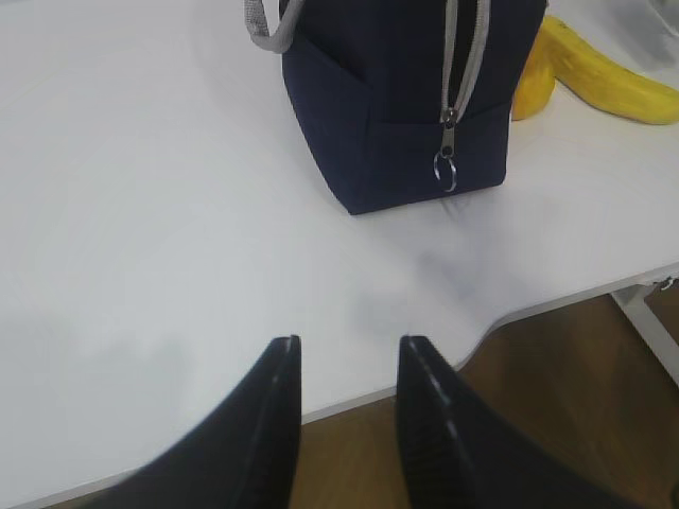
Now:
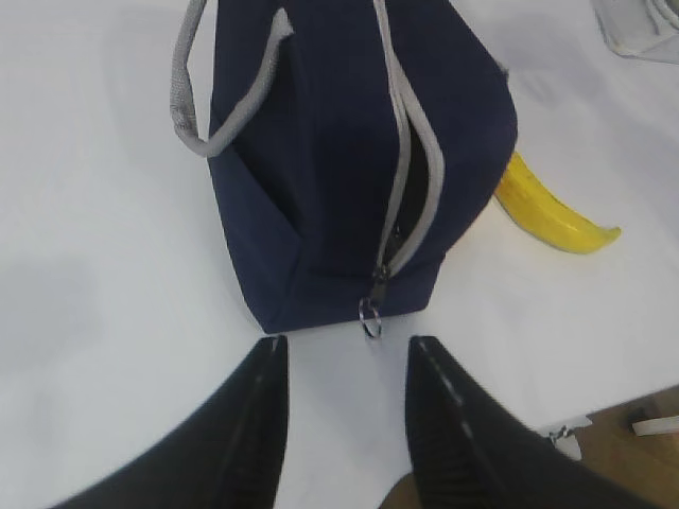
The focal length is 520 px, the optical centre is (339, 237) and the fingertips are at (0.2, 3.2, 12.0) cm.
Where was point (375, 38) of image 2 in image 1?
out of view
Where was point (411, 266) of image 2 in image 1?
[477, 109]
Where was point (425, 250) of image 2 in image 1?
[488, 86]
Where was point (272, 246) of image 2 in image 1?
[345, 113]
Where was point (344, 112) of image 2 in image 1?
out of view
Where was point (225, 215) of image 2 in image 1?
[302, 115]
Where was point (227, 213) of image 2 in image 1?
[303, 110]
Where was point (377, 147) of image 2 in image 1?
out of view
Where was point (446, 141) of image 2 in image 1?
out of view
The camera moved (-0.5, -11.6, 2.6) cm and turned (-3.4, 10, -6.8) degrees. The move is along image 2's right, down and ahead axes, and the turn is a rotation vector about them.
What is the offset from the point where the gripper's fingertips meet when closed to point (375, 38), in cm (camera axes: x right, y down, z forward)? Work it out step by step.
Match in image 1: out of view, so can't triangulate
Estimated depth ≈ 24.6 cm
Right of the camera = (x - centre x) × depth / focal length = (375 - 339) × 24.6 / 520 = 1.7 cm
Down from the camera = (y - centre y) × depth / focal length = (38 - 237) × 24.6 / 520 = -9.4 cm
From the fingertips = (right, down, depth) - fingertips = (1.7, -9.4, 24.6) - (0.2, 3.2, 12.0) = (1.5, -12.6, 12.6) cm
Between the fingers? no
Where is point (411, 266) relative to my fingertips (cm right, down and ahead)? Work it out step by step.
Match in image 1: (477, 109)
Lens distortion: small
Corrected for the turn = (477, 109) rotated by (3.4, -10, 6.8) degrees = (400, 92)
Disparity in y = 92 - 266 = -174 px
Pixels from centre = 92 - 237 = -145 px
Depth = (focal length × move down - pixels from centre × move ahead) / disparity = (520 × (-11.6) - (-145) × 2.6) / (-174) = (-6032 - (-377)) / (-174) = -5655 / (-174) = 32.5 cm
Right of the camera = (x - centre x) × depth / focal length = (411 - 339) × 32.5 / 520 = 4.5 cm
Down from the camera = (y - centre y) × depth / focal length = (266 - 237) × 32.5 / 520 = 1.8 cm
From the fingertips = (right, down, depth) - fingertips = (4.5, 1.8, 32.5) - (0.2, 3.2, 12.0) = (4.3, -1.4, 20.5) cm
Between the fingers? no
